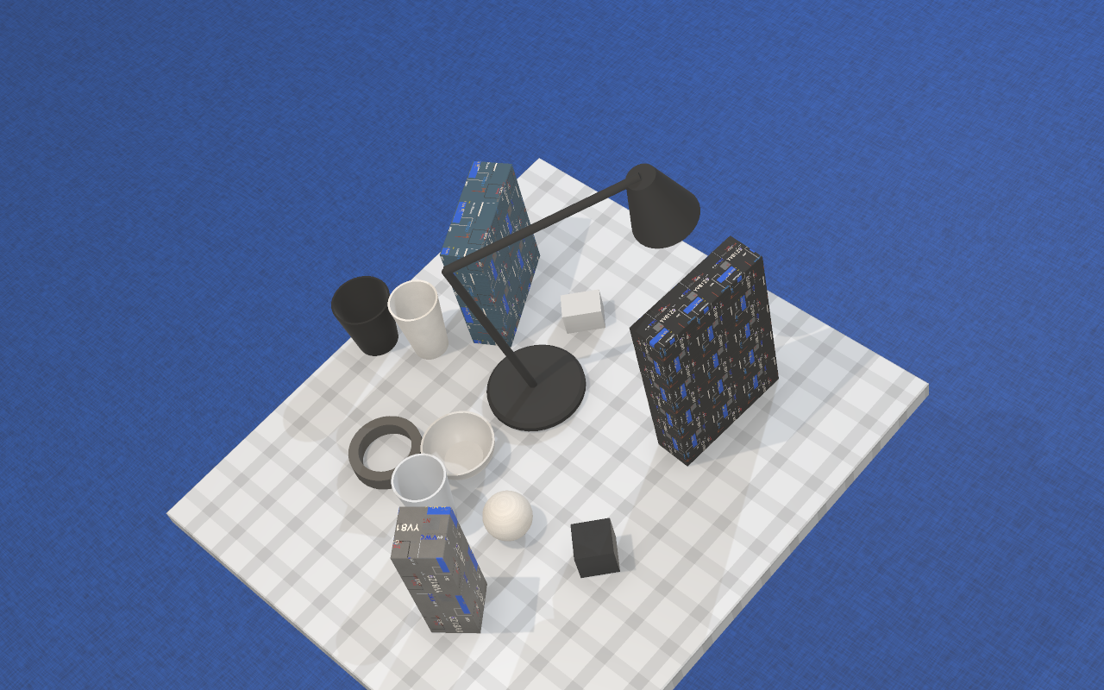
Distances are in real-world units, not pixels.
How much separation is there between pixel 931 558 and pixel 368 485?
1019 mm

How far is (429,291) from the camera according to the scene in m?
2.371

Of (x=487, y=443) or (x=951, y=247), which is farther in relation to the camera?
(x=951, y=247)

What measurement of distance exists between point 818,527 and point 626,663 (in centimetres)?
85.3

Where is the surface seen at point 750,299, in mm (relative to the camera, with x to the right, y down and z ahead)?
(251, -57, 2111)

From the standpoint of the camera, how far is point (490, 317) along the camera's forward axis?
2.355m

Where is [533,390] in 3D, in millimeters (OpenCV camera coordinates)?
(-26, 63, 2334)

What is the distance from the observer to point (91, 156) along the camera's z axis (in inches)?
146.24

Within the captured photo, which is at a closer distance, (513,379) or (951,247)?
(513,379)

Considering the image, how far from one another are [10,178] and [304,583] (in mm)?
1850

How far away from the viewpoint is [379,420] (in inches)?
92.35

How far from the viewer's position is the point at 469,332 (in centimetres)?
240.1

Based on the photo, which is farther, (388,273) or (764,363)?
(388,273)

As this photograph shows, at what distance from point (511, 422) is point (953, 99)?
4.837 ft

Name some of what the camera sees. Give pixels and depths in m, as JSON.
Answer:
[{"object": "box", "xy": [439, 569], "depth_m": 2.013}, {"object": "cup", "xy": [423, 482], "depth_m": 2.237}]

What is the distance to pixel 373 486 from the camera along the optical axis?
7.572ft

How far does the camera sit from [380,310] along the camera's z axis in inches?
96.53

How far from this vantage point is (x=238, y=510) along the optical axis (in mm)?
2332
